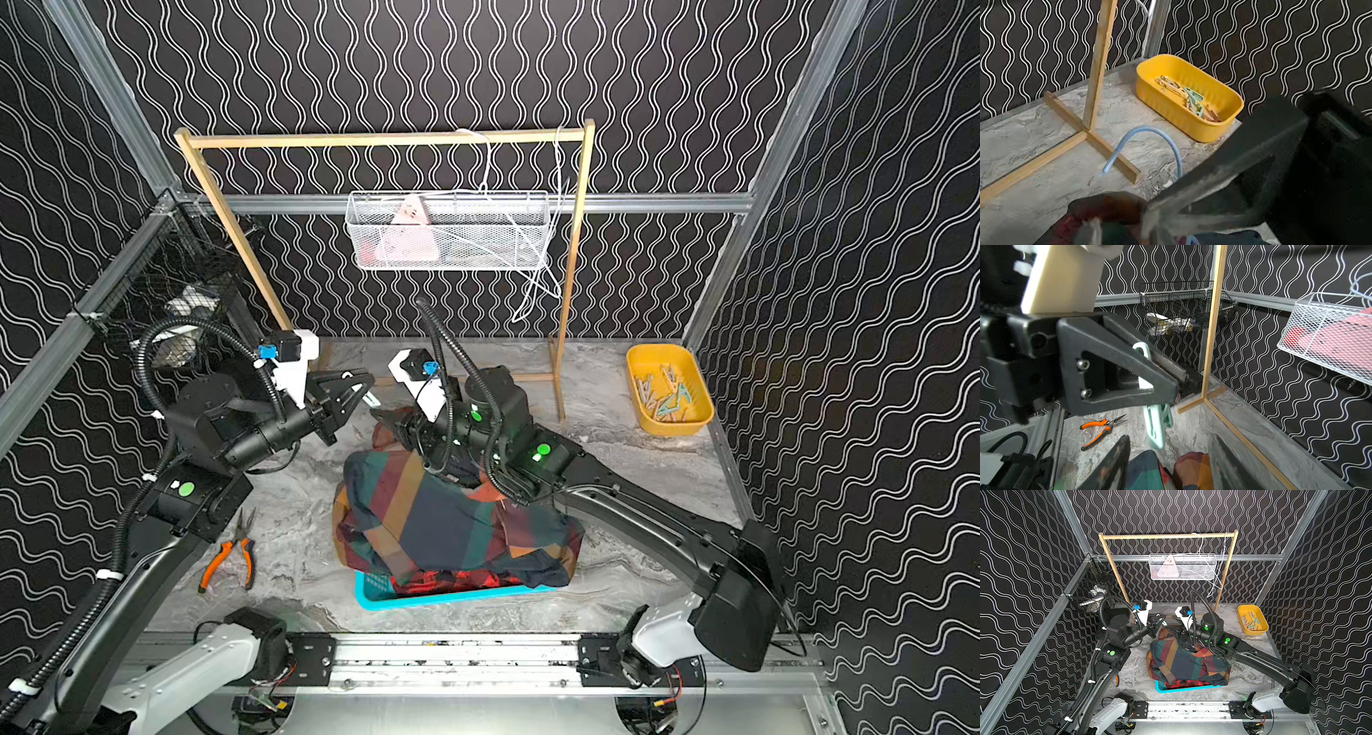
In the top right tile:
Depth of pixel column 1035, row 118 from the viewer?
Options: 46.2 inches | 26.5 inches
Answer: 26.5 inches
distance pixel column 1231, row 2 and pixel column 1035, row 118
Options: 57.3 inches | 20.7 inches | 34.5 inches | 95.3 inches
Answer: 20.7 inches
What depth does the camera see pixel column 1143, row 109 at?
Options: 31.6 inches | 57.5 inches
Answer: 31.6 inches
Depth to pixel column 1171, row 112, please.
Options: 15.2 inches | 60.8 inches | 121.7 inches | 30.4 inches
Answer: 30.4 inches
